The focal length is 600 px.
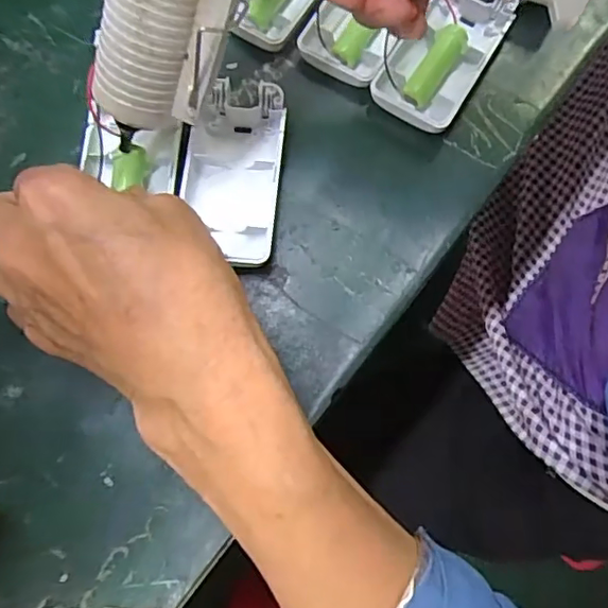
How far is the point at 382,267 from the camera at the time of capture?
0.955 feet

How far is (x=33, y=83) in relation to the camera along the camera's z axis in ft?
1.045

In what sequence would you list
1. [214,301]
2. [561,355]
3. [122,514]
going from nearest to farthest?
[214,301] → [122,514] → [561,355]

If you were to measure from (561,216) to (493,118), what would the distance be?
0.252 metres

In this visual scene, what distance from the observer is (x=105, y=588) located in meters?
0.266

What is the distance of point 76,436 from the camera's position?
0.919ft

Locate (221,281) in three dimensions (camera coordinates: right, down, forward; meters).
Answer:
(-0.027, -0.008, 0.204)

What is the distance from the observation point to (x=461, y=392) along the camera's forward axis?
475mm

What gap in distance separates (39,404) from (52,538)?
2.20 inches

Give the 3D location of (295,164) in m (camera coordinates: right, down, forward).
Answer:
(-0.004, -0.072, 0.304)

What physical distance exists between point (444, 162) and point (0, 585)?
0.896 ft

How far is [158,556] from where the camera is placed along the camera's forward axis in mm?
268

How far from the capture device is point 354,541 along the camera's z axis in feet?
0.665

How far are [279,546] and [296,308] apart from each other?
0.114 meters

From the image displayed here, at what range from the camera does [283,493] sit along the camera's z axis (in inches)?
7.79

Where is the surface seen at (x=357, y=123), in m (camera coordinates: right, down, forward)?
(0.028, -0.096, 0.312)

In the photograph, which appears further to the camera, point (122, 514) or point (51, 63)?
point (51, 63)

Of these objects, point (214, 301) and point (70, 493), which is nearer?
point (214, 301)

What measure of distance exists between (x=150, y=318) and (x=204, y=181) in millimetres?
121

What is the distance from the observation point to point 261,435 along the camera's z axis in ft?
0.647

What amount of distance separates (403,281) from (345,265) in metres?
0.029

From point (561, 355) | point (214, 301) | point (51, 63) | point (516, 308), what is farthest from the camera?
point (516, 308)
